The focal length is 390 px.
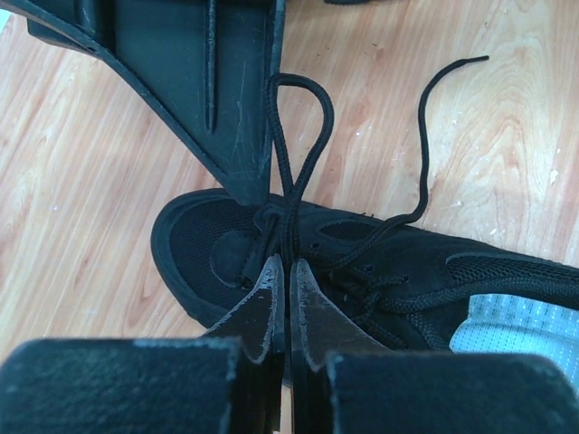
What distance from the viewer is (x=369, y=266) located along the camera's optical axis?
0.495ft

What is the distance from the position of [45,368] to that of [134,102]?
1.170ft

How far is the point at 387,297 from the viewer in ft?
0.464

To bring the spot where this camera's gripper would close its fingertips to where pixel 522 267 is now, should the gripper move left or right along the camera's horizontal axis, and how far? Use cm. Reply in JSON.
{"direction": "right", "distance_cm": 8.4}

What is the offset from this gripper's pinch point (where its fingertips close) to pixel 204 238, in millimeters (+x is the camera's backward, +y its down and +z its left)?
(-57, -8, 44)

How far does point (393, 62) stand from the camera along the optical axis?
275 millimetres

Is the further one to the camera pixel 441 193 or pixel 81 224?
pixel 81 224

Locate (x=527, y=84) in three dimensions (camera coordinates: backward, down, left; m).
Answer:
(-0.240, -0.082, -0.148)

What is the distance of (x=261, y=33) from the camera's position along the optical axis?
14.1 centimetres

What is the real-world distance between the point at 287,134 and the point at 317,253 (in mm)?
150

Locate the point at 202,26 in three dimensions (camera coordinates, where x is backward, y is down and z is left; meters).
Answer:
(-0.137, -0.067, 0.030)

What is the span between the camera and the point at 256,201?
159 mm

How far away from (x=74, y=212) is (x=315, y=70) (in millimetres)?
234

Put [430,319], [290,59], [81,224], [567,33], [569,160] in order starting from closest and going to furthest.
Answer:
[430,319], [569,160], [567,33], [290,59], [81,224]

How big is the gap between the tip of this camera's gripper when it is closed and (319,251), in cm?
1.8

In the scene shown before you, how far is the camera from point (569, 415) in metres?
0.031

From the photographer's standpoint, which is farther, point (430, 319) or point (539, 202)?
point (539, 202)

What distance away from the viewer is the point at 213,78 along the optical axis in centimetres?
14.0

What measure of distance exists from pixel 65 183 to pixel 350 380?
14.92 inches

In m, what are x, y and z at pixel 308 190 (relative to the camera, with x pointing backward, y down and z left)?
(-0.269, -0.018, -0.013)

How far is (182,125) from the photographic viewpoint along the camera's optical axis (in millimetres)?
145

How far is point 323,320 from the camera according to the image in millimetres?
88

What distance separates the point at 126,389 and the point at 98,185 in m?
0.341

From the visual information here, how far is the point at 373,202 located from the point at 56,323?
10.39 inches

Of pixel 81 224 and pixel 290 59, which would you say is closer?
pixel 290 59

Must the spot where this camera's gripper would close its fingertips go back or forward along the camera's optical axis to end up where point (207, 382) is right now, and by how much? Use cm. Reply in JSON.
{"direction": "back", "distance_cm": 11.7}

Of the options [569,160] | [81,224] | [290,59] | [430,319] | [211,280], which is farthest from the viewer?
[81,224]
